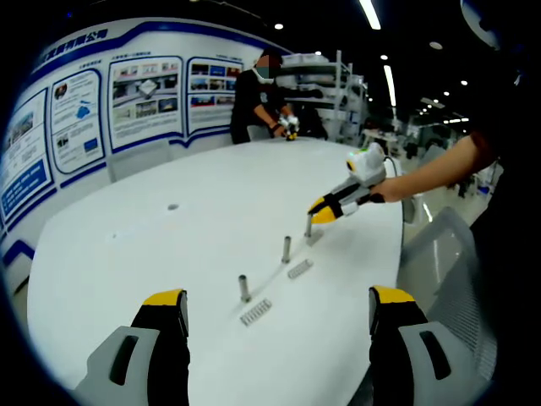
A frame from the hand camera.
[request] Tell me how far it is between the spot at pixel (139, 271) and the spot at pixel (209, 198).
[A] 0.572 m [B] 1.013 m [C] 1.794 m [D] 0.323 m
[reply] D
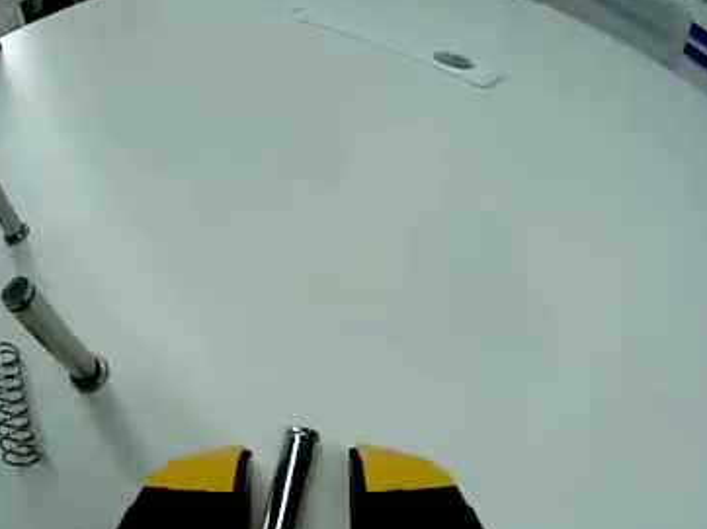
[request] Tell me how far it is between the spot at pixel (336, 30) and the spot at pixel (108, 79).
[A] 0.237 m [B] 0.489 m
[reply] A
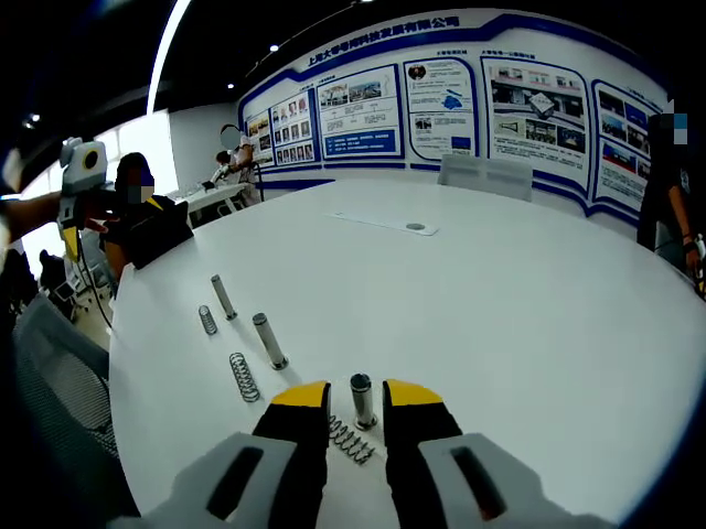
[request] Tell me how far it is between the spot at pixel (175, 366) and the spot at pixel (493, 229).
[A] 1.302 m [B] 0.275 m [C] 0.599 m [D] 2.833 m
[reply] C
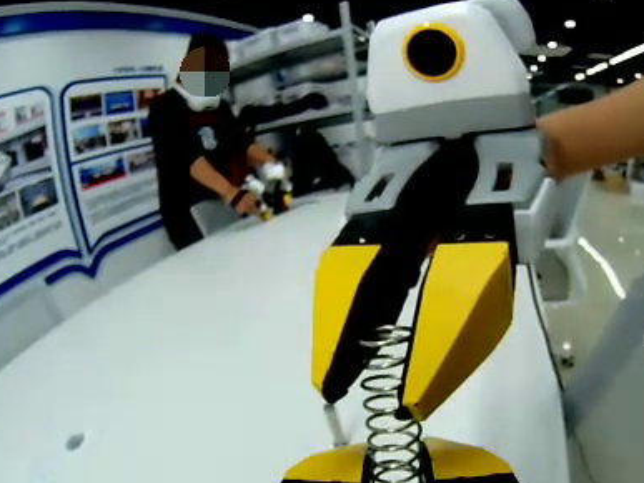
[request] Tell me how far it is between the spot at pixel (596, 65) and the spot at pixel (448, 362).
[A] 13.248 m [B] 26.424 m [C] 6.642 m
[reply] C
